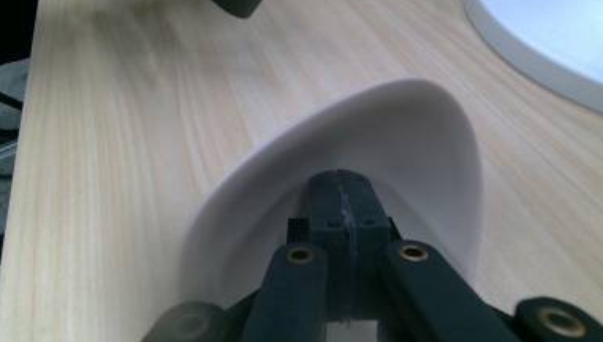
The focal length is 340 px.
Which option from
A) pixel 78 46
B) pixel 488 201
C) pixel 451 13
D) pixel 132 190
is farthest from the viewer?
pixel 78 46

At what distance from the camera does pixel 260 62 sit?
0.598 feet

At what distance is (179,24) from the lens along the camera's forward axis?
0.701 ft

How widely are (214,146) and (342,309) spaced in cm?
10.0

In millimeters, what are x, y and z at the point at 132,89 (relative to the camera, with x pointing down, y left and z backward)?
(-43, 90, -184)

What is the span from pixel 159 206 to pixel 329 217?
0.088 meters

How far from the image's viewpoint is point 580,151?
128 mm

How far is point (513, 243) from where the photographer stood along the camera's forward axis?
0.112 metres

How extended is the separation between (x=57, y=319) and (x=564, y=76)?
0.703 feet

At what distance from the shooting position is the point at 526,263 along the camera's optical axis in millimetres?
108

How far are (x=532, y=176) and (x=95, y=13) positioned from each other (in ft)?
0.894

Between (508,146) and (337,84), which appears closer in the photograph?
(508,146)

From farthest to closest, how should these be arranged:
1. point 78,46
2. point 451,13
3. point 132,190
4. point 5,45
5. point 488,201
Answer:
point 5,45
point 78,46
point 451,13
point 132,190
point 488,201

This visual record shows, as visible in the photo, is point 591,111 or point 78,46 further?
point 78,46

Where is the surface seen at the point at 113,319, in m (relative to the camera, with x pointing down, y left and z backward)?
(0.051, 0.064, -0.116)

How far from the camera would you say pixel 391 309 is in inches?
2.71

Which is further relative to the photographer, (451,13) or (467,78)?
(451,13)

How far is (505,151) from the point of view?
13.2 cm

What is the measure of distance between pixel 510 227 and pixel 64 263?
0.537 ft

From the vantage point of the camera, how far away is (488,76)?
0.156 metres

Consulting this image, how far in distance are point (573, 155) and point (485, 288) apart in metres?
0.067

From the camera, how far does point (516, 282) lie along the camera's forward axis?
10.5cm

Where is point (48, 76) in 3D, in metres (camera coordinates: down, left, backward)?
(-0.055, 0.148, -0.202)
